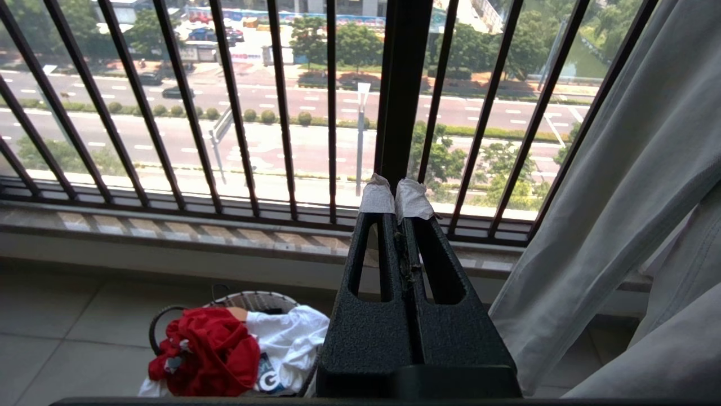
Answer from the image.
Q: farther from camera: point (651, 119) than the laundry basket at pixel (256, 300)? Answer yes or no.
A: No
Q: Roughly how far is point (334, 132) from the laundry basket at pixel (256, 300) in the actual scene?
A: 495 millimetres
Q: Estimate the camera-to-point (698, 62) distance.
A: 409 millimetres
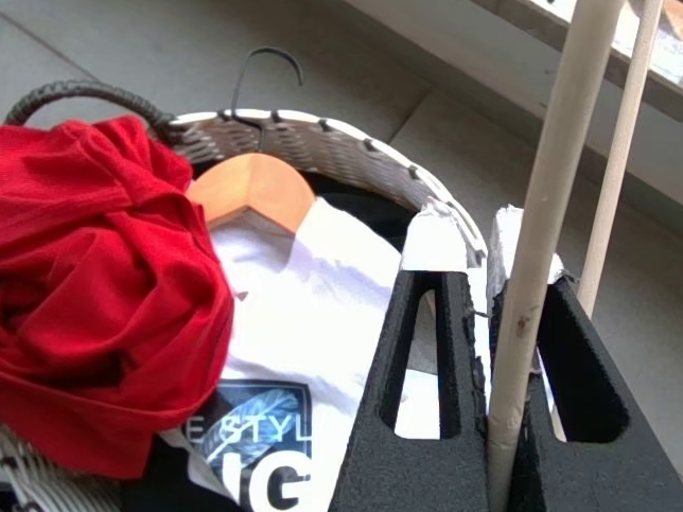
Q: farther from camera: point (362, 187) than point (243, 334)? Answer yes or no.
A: Yes
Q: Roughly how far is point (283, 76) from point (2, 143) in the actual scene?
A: 488 millimetres
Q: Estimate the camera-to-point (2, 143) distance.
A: 483 millimetres
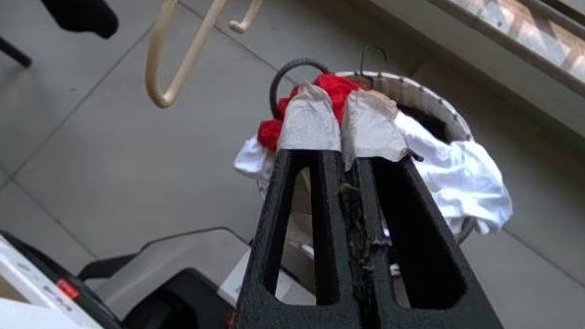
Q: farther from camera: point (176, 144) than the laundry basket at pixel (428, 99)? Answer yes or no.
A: Yes
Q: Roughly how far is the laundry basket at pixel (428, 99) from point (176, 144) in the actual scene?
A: 647 millimetres
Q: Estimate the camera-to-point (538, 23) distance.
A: 1173 millimetres
